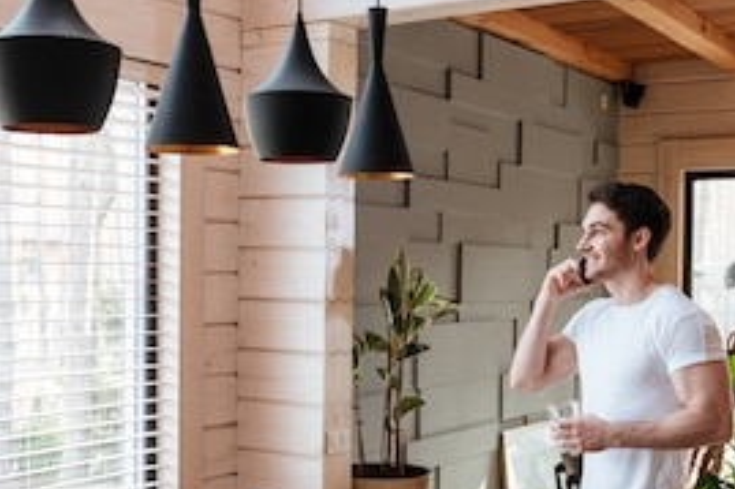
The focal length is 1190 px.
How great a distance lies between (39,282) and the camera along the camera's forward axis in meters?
3.48

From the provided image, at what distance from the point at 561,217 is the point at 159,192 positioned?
3427mm

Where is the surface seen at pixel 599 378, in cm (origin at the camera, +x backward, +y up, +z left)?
(-300, -34, -58)

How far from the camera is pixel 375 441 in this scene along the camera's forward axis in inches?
198

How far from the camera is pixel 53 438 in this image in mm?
3526

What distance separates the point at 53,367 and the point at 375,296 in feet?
5.96

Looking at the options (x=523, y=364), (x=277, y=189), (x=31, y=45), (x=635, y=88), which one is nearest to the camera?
(x=31, y=45)

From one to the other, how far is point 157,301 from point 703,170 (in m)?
4.39

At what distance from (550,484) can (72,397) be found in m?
3.55

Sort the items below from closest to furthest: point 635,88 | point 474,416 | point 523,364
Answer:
point 523,364, point 474,416, point 635,88

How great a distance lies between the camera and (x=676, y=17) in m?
5.57

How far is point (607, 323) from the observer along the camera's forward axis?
3022 mm

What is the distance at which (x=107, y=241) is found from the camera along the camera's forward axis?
3743 mm

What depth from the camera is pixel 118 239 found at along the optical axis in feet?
12.5

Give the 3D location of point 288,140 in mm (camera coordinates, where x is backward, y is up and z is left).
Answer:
(-2561, 222, 172)

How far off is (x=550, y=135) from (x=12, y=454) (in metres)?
4.04

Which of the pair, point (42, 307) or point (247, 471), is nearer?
point (42, 307)

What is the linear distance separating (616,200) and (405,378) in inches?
91.6

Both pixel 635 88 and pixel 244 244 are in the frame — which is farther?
pixel 635 88

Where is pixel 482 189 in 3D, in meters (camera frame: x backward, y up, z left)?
(-5.93, 0.26, -0.56)

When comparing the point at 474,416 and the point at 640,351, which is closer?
the point at 640,351

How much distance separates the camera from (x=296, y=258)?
13.4 ft

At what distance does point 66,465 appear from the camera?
11.7 ft
